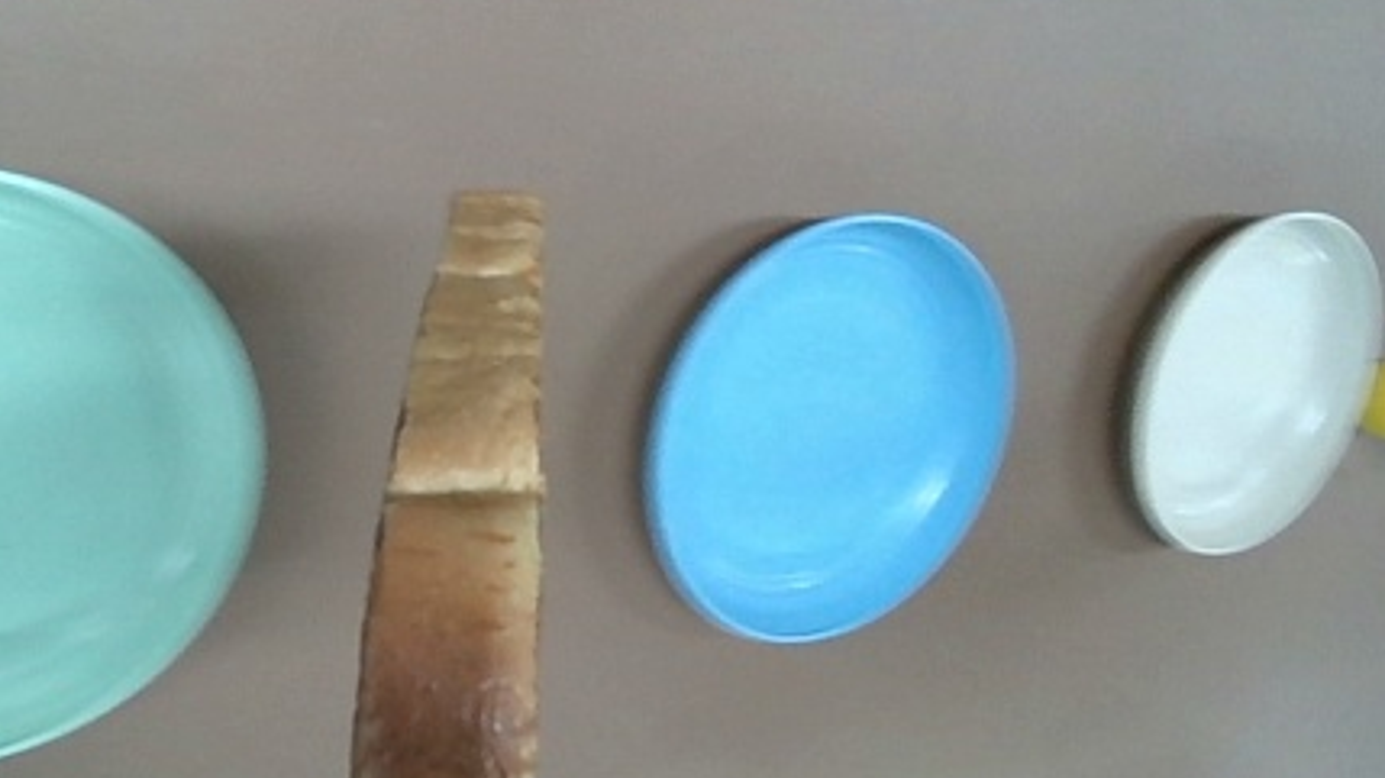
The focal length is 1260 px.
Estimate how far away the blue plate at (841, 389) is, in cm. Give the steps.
Physical span ≈ 19.7 cm
Edge pixels: (729, 628), (930, 227)
Span in the image = √((930 - 729)² + (628 - 227)²) = 449 px
Depth = focal length × physical span / span in the image = 1260 × 19.7 / 449 = 55.3 cm
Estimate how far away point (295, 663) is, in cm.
49.1
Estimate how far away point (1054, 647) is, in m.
0.698
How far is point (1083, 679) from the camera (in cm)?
71.7
